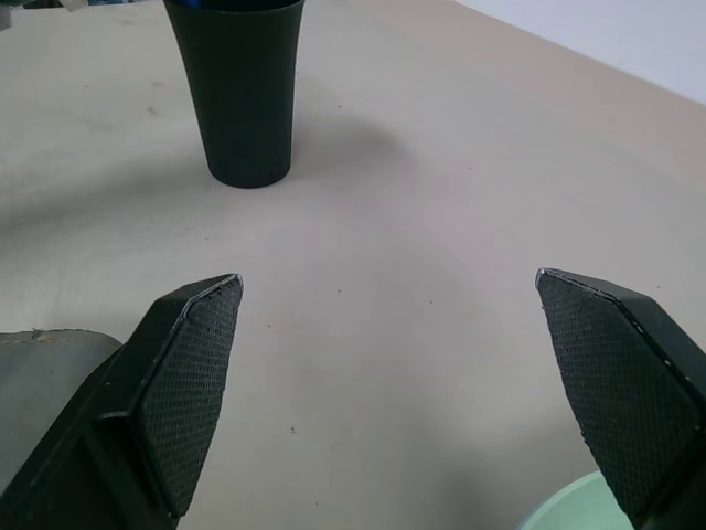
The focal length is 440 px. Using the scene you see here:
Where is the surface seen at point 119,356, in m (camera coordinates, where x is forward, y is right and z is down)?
(0.065, -0.034, 0.014)

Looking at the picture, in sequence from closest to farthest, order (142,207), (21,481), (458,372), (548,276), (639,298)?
(21,481) → (639,298) → (548,276) → (458,372) → (142,207)

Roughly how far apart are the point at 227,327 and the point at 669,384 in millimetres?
80

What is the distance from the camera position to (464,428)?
0.612 feet

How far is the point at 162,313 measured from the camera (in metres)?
0.073

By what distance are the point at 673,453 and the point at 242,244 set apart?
0.241 meters

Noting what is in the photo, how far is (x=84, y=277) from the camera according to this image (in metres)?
0.246

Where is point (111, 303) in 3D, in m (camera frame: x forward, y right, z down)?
(0.234, -0.127, 0.021)

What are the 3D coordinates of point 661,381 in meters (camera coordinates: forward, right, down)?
(0.063, 0.045, 0.017)

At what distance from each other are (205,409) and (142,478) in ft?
0.058

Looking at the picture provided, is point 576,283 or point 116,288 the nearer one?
point 576,283

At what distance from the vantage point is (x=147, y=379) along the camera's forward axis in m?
0.061

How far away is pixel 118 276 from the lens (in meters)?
0.248

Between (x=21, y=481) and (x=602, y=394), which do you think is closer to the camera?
(x=21, y=481)

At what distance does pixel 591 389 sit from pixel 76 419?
0.276 feet

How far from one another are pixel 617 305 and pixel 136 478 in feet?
0.262

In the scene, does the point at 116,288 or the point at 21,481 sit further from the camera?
the point at 116,288

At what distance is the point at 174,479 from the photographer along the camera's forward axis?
6.7 centimetres

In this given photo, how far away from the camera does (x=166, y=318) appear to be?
0.235 feet

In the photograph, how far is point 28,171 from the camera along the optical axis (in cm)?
31.1

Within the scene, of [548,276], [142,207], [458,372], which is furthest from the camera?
[142,207]

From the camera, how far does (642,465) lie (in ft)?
0.218
